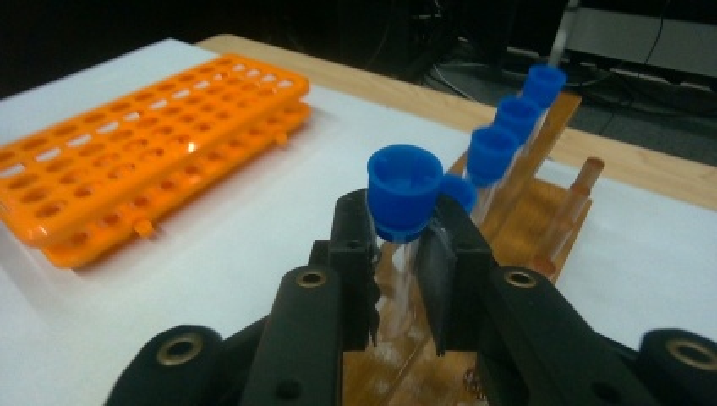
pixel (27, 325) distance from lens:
22.2 cm
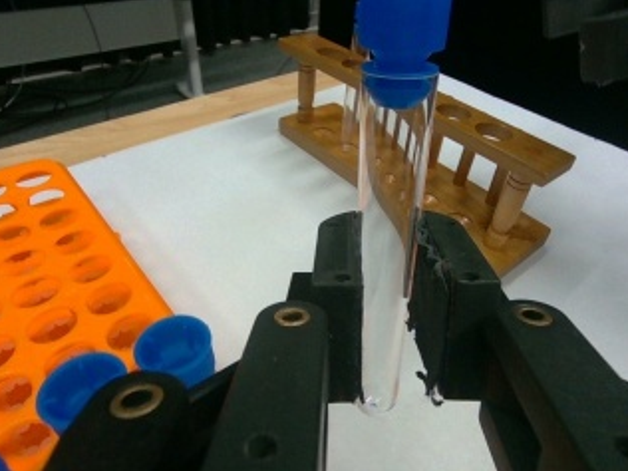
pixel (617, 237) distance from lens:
31.3 cm
